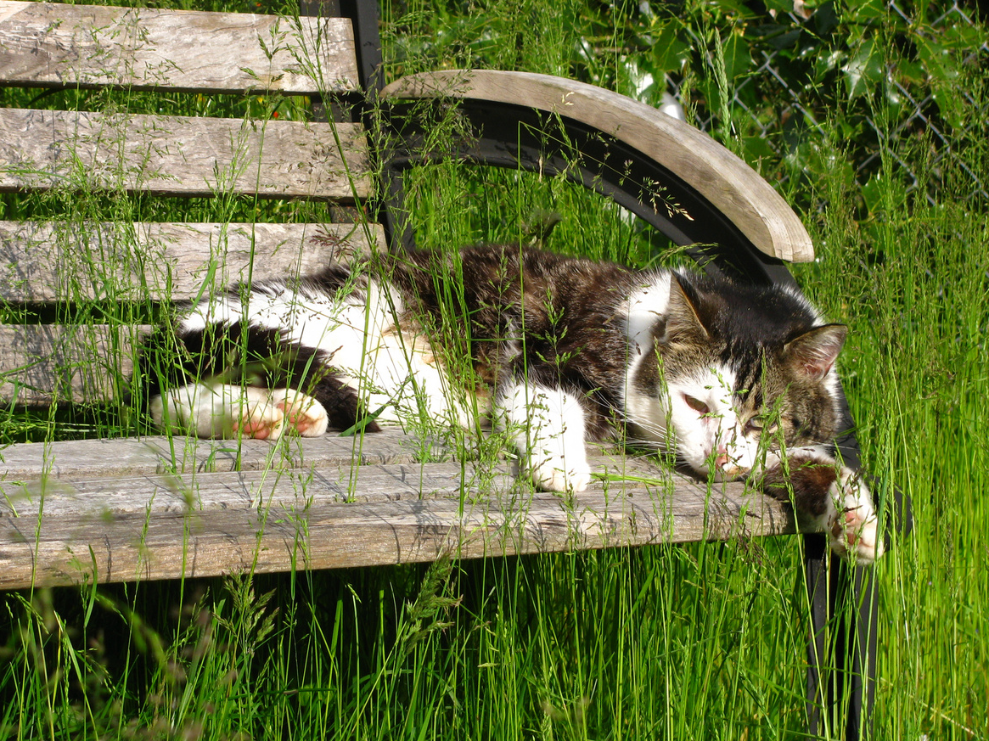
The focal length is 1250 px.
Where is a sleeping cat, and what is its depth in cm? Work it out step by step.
Location: (531, 367)
Opposite edges: (153, 337), (836, 398)
Size in the image = √((836 - 153)² + (398 - 337)²) = 686 px
Actual size ≈ 51.5 cm
Distance = focal length × actual size / size in the image = 1250 × 51.5 / 686 = 93.8 cm
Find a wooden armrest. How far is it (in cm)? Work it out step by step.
Location: (640, 136)
Opposite edges: (401, 77), (808, 238)
Size in the image = √((808 - 401)² + (238 - 77)²) = 438 px
Actual size ≈ 32.7 cm
Distance = focal length × actual size / size in the image = 1250 × 32.7 / 438 = 93.3 cm
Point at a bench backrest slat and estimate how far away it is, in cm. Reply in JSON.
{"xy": [51, 261], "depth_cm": 103.3}
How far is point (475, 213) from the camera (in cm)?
124.5
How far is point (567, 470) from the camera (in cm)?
76.8
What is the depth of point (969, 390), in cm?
103.9
